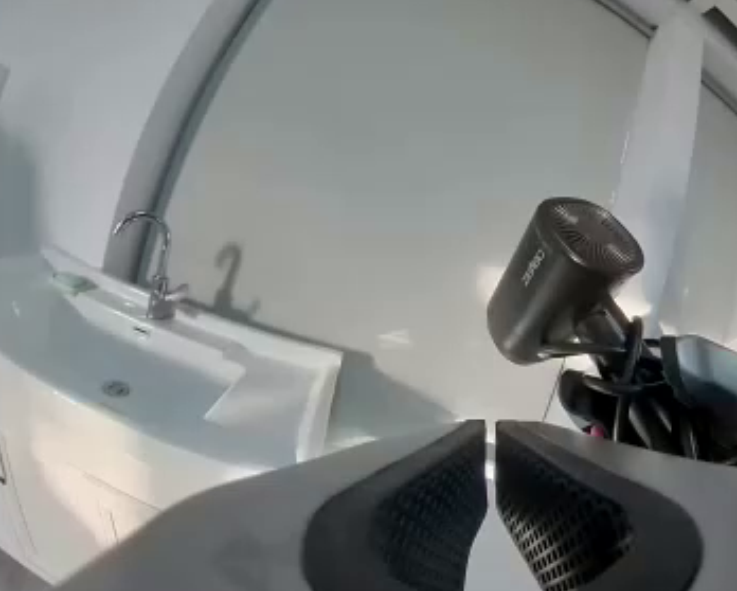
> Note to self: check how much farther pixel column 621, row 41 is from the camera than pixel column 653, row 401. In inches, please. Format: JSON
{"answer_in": 27.8}
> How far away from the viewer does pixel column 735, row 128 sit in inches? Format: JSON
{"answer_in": 30.6}
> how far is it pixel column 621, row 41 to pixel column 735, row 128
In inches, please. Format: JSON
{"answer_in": 33.4}
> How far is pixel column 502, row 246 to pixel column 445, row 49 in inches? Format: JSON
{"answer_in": 27.8}
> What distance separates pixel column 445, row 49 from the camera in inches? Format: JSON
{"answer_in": 34.6}
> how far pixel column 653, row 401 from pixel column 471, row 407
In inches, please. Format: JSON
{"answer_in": 38.3}
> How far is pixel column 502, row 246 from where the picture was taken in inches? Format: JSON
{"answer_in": 37.2}
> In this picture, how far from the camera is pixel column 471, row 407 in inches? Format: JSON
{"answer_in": 39.6}
